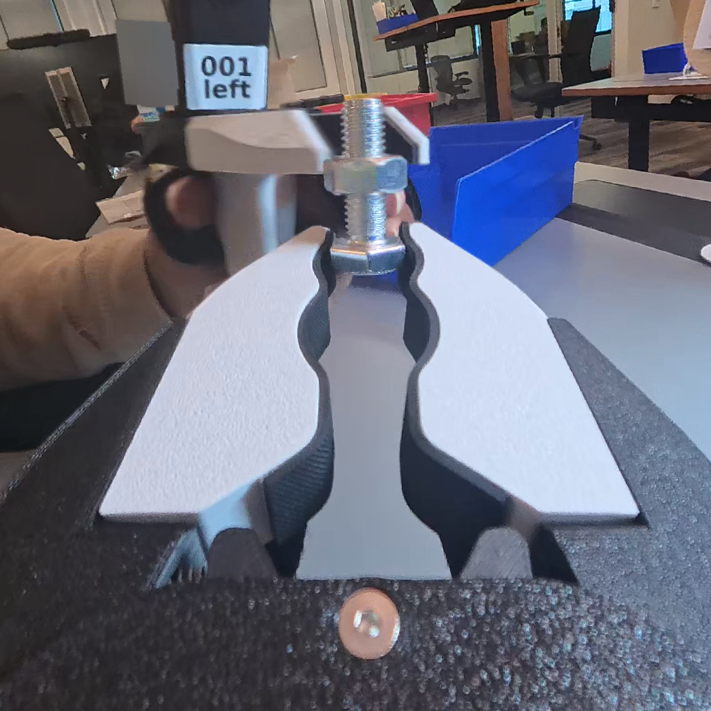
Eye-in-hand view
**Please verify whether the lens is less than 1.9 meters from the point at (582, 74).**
No.

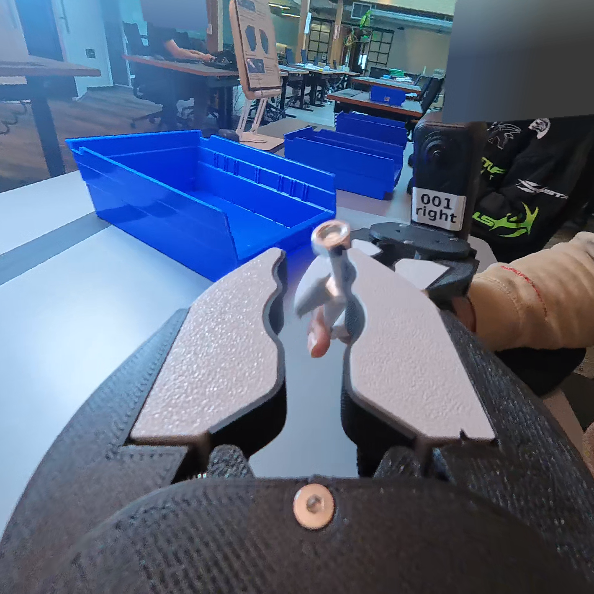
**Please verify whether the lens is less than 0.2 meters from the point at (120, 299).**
No.

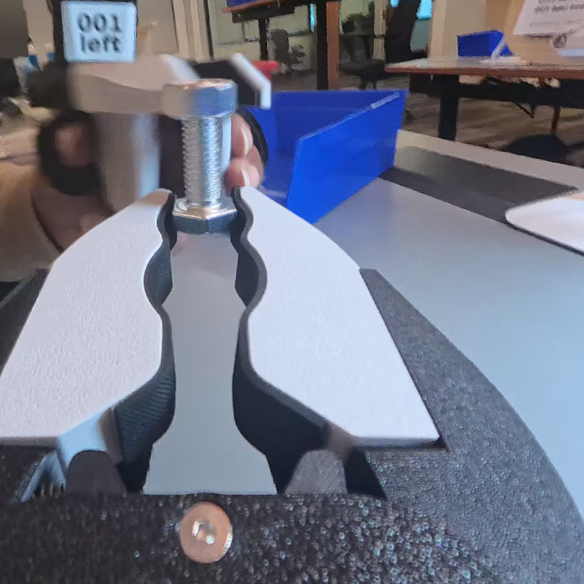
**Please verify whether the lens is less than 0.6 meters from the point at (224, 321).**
Yes.

